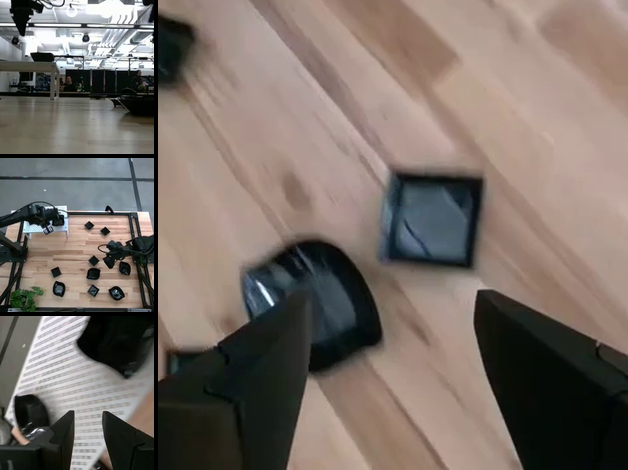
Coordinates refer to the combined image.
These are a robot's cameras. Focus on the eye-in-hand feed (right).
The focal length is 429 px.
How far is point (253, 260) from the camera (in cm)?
33.0
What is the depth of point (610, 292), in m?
0.245
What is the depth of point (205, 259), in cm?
34.5
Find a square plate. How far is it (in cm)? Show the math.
Location: (431, 221)
Opposite edges: (383, 214), (476, 223)
Apparent size = √((476 - 383)² + (223 - 214)²) = 93 px
Physical size ≈ 6.0 cm
Distance = focal length × physical size / apparent size = 429 × 6.0 / 93 = 27.7 cm
